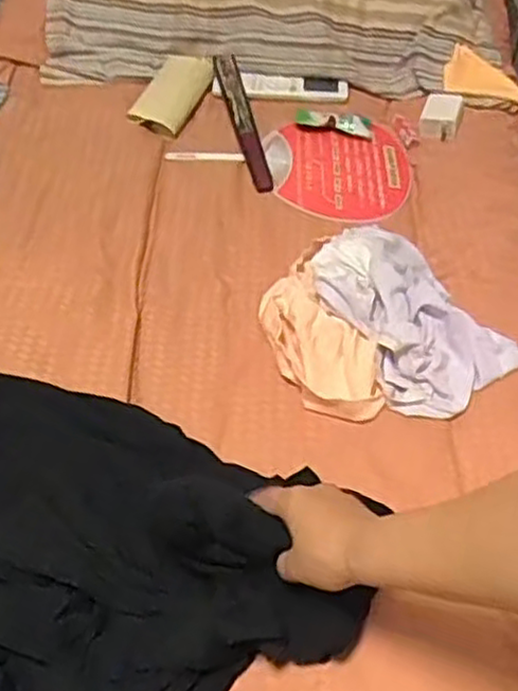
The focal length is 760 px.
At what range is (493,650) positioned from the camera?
594 millimetres

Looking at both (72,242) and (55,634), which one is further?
(72,242)

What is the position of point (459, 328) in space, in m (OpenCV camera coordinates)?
(0.212, -0.018, 0.788)

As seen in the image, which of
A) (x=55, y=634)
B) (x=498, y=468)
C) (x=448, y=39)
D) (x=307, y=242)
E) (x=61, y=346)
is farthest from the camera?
(x=448, y=39)

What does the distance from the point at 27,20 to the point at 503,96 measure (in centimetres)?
74.5

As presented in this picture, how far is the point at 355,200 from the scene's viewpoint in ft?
3.266

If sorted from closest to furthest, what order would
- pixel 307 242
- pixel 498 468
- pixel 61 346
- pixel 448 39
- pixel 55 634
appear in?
pixel 55 634
pixel 498 468
pixel 61 346
pixel 307 242
pixel 448 39

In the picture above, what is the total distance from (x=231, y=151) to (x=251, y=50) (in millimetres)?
218

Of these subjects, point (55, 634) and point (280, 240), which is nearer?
point (55, 634)

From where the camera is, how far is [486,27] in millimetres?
1226

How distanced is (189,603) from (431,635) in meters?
0.202

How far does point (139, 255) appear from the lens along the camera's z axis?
3.006 feet

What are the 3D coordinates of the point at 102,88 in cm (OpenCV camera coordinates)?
(-23.1, -38.1, 116.7)

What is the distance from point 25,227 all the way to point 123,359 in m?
0.257

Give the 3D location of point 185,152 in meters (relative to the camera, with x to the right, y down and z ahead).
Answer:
(-0.098, -0.262, 1.054)

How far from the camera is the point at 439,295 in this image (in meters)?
0.798

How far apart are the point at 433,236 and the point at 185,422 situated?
402 millimetres

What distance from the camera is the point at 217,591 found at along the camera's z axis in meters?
0.586

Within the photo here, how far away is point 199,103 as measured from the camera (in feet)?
3.693

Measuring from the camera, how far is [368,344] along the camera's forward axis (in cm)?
78.2

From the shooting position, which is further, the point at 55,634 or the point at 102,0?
the point at 102,0

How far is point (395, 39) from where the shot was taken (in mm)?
1170

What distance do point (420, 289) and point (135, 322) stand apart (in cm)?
31.3
